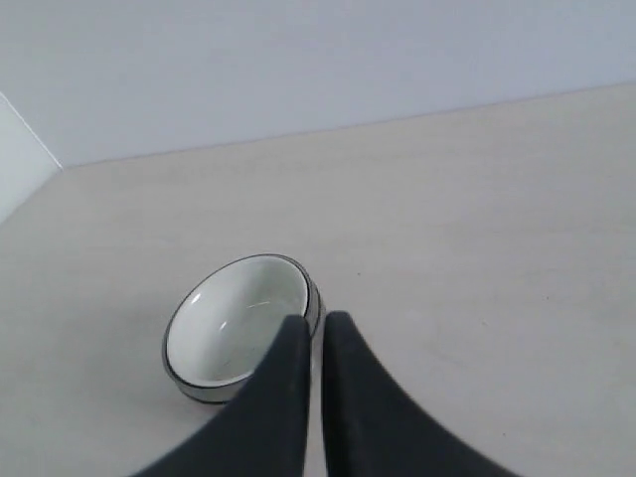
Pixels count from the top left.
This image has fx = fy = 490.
[request] Please estimate how far point (603,396) lies from point (476,113). In cm, please.
[reply] 41.7
[request] i need the depth for point (236,69)
In cm, please.
[reply] 73.7
[request] How do point (420,277) and point (476,113) compare, which is closer to the camera?
[reply] point (420,277)
